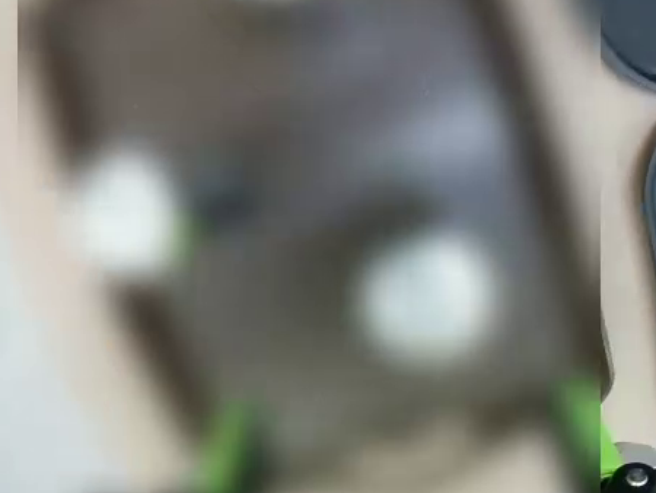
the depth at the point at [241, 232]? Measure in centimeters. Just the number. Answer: 32.4
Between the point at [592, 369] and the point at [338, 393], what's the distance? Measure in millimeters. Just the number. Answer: 172
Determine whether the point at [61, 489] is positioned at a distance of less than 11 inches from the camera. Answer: No
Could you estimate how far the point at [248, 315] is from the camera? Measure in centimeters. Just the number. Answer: 33.8
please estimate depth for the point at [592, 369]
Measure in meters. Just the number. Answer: 0.317
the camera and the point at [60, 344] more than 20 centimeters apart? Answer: Yes
